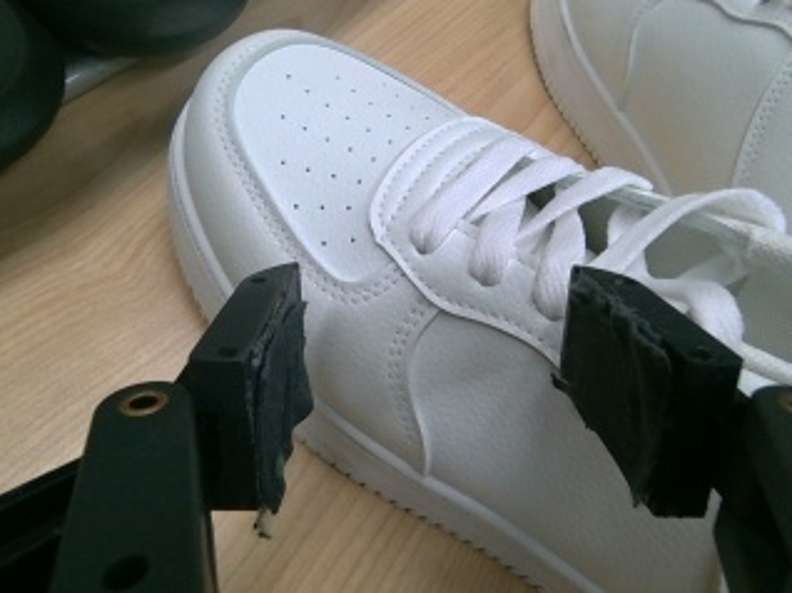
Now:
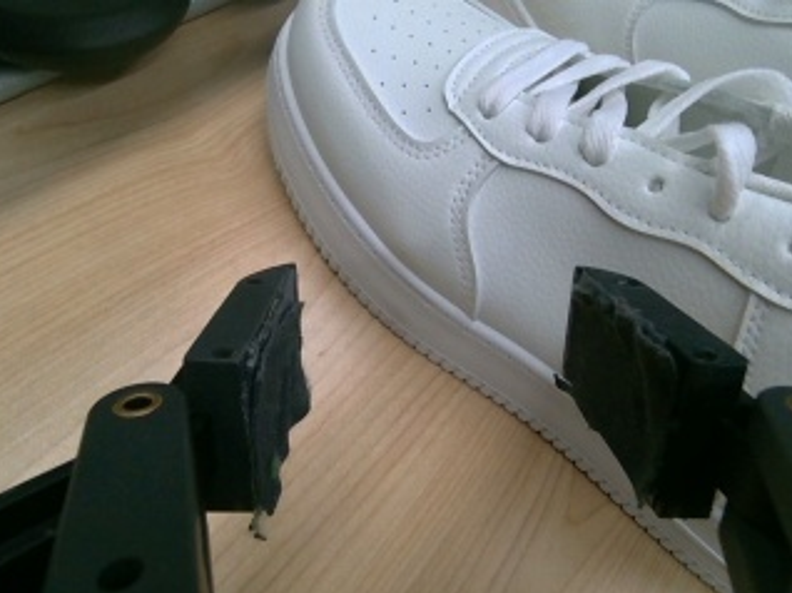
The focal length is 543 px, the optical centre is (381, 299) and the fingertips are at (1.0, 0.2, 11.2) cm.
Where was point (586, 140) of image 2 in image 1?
[540, 289]
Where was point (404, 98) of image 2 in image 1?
[323, 224]
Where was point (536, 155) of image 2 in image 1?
[482, 302]
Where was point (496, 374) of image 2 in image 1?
[455, 520]
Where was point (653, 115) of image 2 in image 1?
[615, 243]
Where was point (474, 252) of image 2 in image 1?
[418, 411]
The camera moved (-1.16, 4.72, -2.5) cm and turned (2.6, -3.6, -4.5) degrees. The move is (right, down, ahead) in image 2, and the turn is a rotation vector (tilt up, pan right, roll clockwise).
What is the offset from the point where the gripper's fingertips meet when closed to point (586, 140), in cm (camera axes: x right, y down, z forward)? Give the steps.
Match in image 1: (540, 289)
Lens distortion: small
Corrected for the turn = (540, 289) rotated by (-2.6, 3.6, 4.5) degrees = (577, 328)
Parallax in y = 328 - 140 = 188 px
Pixels from centre = 328 - 299 = 29 px
Depth = (focal length · move down - pixels from centre · move ahead) / parallax = (543 · 4.72 - 29 · (-2.5)) / 188 = (2562.96 - (-72.5)) / 188 = 2635.46 / 188 = 14.0 cm
Right of the camera = (x - centre x) · depth / focal length = (586 - 381) · 14.0 / 543 = 5.3 cm
Down from the camera = (y - centre y) · depth / focal length = (140 - 299) · 14.0 / 543 = -4.1 cm
From the fingertips = (right, down, depth) - fingertips = (5.3, -4.1, 14.0) - (1.0, 0.2, 11.2) = (4.3, -4.3, 2.8) cm
Between the fingers? no
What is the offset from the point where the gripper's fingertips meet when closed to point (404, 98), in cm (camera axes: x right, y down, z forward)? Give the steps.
Match in image 1: (323, 224)
Lens distortion: small
Corrected for the turn = (323, 224) rotated by (-2.6, 3.6, 4.5) degrees = (363, 246)
Parallax in y = 246 - 98 = 148 px
Pixels from centre = 246 - 299 = -53 px
Depth = (focal length · move down - pixels from centre · move ahead) / parallax = (543 · 4.72 - (-53) · (-2.5)) / 148 = (2562.96 - 132.5) / 148 = 2430.46 / 148 = 16.4 cm
Right of the camera = (x - centre x) · depth / focal length = (404 - 381) · 16.4 / 543 = 0.7 cm
Down from the camera = (y - centre y) · depth / focal length = (98 - 299) · 16.4 / 543 = -6.1 cm
From the fingertips = (right, down, depth) - fingertips = (0.7, -6.1, 16.4) - (1.0, 0.2, 11.2) = (-0.3, -6.3, 5.2) cm
Between the fingers? no
